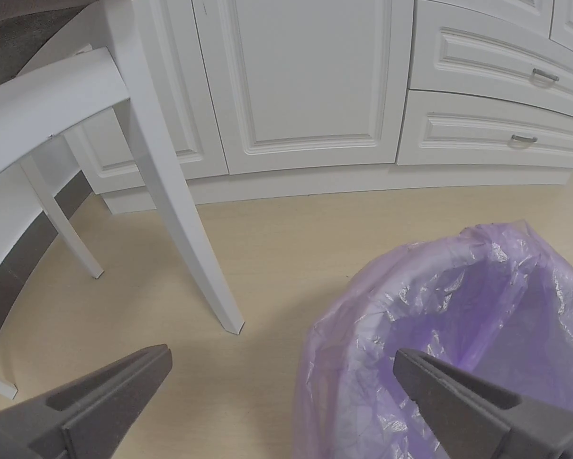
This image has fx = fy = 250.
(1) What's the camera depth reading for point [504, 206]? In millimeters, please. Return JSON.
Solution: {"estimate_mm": 544}
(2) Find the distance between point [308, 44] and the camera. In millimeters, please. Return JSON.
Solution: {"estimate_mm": 383}
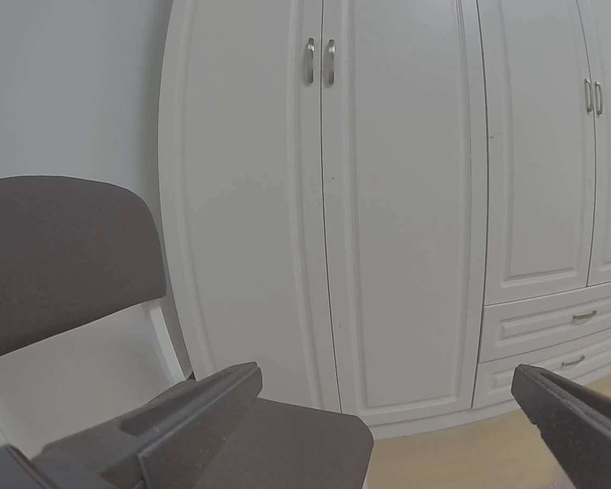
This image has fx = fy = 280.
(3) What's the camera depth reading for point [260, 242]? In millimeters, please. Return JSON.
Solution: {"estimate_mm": 640}
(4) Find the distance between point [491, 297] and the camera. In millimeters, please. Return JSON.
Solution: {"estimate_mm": 606}
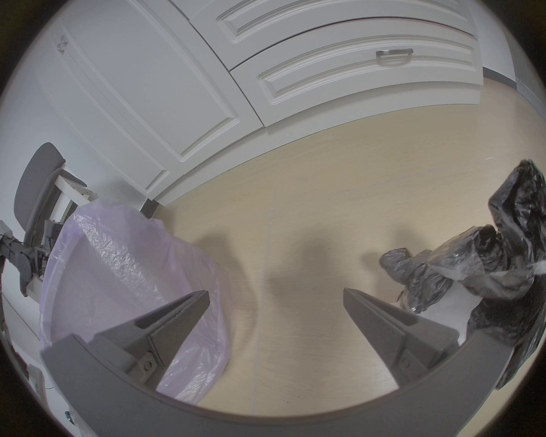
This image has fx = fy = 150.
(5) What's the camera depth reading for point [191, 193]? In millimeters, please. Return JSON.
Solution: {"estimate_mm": 630}
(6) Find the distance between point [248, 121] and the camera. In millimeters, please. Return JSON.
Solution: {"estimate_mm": 373}
